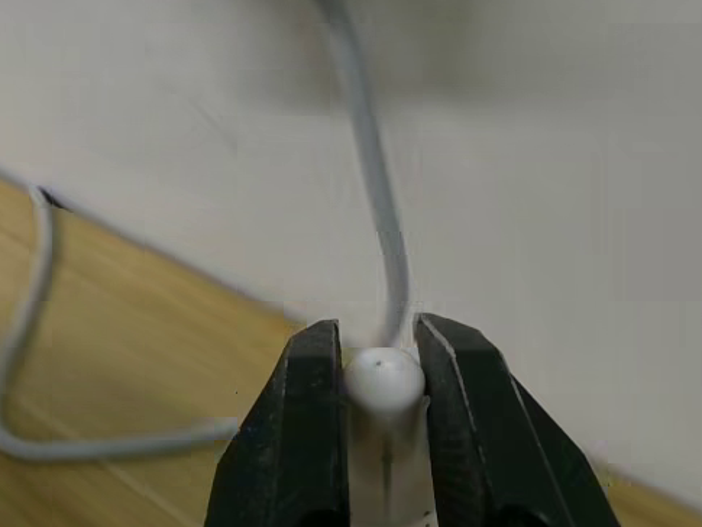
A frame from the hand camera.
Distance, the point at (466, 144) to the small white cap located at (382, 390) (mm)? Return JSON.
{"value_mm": 97}
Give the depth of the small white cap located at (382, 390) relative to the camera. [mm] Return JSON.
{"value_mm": 85}
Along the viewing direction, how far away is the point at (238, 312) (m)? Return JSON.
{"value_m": 0.278}
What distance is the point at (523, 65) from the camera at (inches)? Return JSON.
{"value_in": 5.5}
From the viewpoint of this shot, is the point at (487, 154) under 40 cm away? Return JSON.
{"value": true}
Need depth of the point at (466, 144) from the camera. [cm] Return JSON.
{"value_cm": 16.1}
